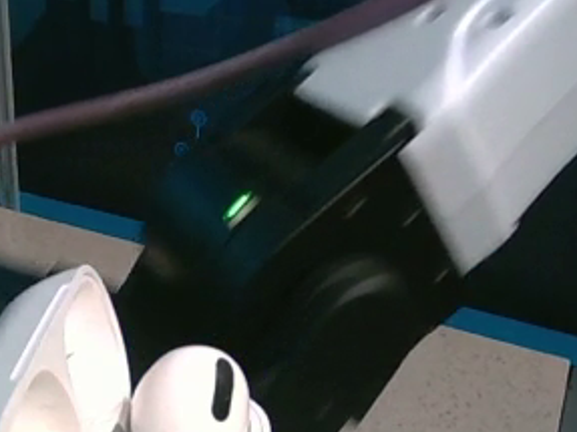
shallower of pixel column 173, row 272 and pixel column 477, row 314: pixel column 173, row 272
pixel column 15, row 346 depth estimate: 7.2 cm
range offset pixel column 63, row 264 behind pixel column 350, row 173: 56.9 cm
